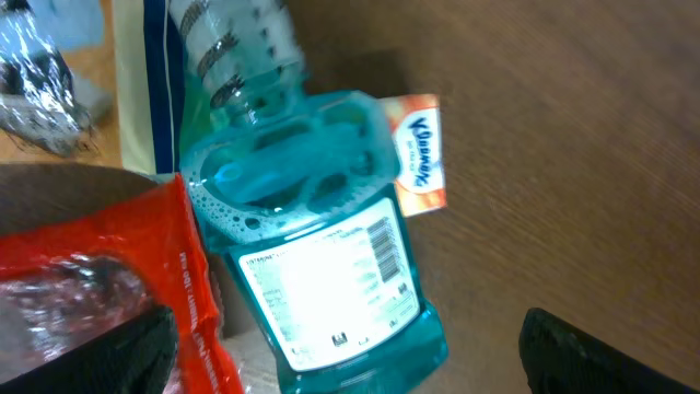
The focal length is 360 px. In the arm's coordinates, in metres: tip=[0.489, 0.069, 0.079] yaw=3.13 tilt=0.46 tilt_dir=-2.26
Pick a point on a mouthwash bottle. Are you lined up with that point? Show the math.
Mouthwash bottle: pixel (290, 164)
Where the gripper would land: (320, 289)
Gap right in the picture ~ -0.010 m
Gap up in the picture ~ 0.043 m
Picture right, in the arm's axes = (cos(yaw), sin(yaw)) = (cos(3.13), sin(3.13)) = (-1.000, 0.012)
Picture up, in the arm's axes = (-sin(yaw), cos(yaw)) = (-0.012, -1.000)
Move = gap right * picture right + gap up * picture up = -0.010 * (-1.000, 0.012) + 0.043 * (-0.012, -1.000) = (0.009, -0.043) m
Target = tip + move = (0.489, 0.069) + (0.009, -0.043) = (0.498, 0.026) m
Distance to move = sqrt(0.009**2 + (-0.043)**2) = 0.044 m
Lined up (within 0.02 m)? 0.044 >= 0.02, so no
